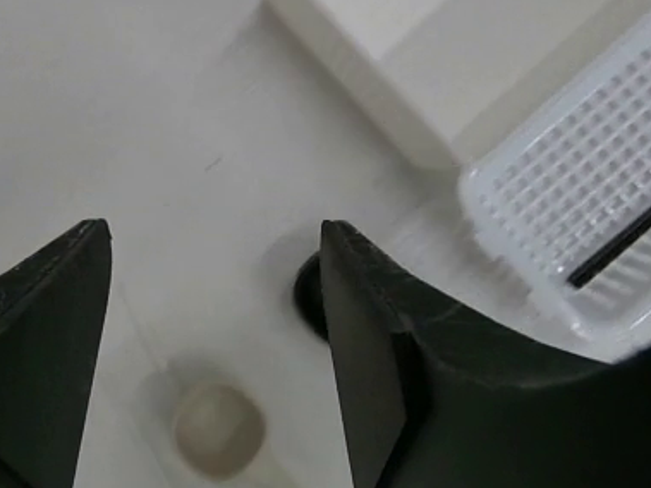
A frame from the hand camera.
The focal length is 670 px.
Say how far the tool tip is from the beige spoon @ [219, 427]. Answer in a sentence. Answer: Measured from the fingertips, the beige spoon @ [219, 427] is 0.221 metres away.
